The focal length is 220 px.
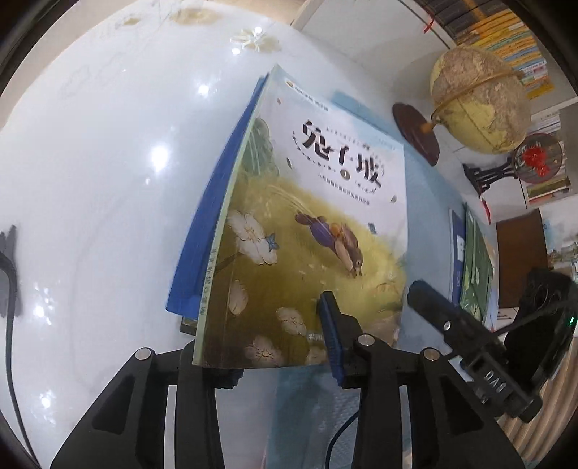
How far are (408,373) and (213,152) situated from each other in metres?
0.189

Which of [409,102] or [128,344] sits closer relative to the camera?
[128,344]

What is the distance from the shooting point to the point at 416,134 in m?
0.308

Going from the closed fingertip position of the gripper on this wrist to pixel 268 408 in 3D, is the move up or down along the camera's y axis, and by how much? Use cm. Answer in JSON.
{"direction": "down", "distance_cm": 10.2}

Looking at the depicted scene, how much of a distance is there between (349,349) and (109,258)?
6.19 inches

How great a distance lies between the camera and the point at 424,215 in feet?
0.875

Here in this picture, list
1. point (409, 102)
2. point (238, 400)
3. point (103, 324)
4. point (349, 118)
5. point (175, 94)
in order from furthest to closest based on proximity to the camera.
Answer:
point (409, 102) > point (349, 118) > point (175, 94) > point (238, 400) > point (103, 324)

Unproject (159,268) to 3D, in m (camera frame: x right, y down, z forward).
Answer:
(-0.088, 0.019, 0.134)

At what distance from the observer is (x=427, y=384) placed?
4.9cm

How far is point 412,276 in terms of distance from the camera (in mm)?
230

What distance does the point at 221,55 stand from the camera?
0.187 meters

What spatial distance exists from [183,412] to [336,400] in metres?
0.175

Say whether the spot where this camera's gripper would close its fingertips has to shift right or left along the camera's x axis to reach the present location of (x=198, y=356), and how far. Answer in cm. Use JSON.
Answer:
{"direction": "left", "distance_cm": 3.0}

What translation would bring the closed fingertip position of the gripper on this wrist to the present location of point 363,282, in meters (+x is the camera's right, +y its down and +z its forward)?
(0.055, -0.005, 0.018)

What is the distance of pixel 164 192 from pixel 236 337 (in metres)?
0.121

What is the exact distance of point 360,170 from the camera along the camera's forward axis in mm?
180

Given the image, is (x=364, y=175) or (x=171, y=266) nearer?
(x=171, y=266)

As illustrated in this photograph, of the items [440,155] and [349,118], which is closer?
[349,118]

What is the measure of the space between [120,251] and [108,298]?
35mm

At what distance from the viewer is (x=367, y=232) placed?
16.6 cm

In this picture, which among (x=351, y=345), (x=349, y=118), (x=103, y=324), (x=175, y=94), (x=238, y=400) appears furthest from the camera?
(x=349, y=118)

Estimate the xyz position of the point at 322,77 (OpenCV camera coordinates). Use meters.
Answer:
(0.051, -0.232, 0.251)

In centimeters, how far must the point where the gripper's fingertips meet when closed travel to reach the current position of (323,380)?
9.6

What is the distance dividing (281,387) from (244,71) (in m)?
0.314

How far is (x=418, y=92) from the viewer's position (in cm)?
32.8

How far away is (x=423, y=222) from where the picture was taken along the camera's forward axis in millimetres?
262

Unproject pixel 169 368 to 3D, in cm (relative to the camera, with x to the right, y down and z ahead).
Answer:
(-4.2, 4.5, 6.1)
